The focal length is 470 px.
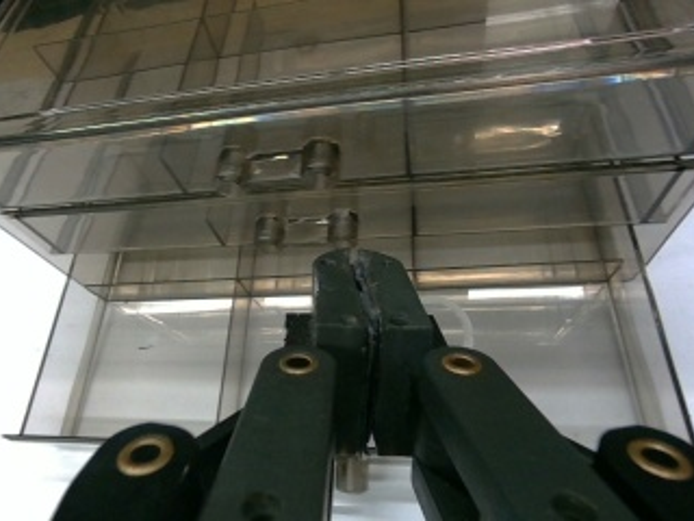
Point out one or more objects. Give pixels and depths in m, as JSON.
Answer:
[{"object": "small handle", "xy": [283, 166], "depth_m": 0.131}]

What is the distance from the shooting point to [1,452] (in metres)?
0.19

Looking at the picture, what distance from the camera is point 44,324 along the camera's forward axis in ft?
0.73

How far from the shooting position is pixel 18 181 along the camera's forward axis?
149 mm

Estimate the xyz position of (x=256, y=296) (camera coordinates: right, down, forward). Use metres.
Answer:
(-0.041, 0.016, 0.211)

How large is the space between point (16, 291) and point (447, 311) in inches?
8.66

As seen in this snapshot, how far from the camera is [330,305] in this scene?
87 mm

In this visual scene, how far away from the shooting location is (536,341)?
182 millimetres

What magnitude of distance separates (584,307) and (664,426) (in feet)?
0.15

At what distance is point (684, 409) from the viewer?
0.16 m

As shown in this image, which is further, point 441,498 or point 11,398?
point 11,398

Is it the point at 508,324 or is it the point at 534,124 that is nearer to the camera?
the point at 534,124

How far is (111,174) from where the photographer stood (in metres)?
0.15

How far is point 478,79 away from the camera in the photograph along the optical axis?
0.11 m

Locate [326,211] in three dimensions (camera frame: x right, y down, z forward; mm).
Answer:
(-7, -16, 155)

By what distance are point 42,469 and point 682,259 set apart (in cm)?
27.0

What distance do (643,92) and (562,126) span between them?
0.02 meters
